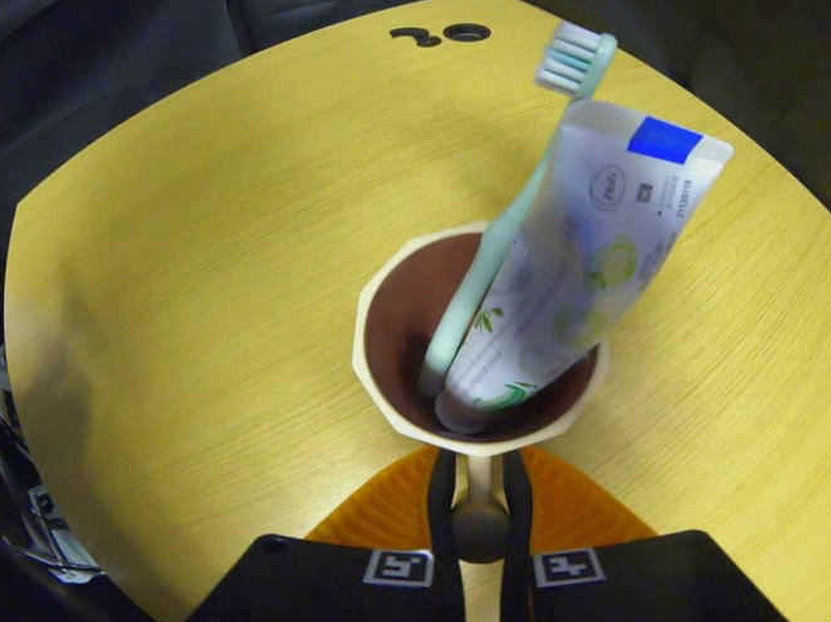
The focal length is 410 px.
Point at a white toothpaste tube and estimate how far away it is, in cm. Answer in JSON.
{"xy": [633, 171], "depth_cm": 7.3}
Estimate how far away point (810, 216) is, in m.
0.272
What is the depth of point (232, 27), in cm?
57.3
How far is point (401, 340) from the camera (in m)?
0.138
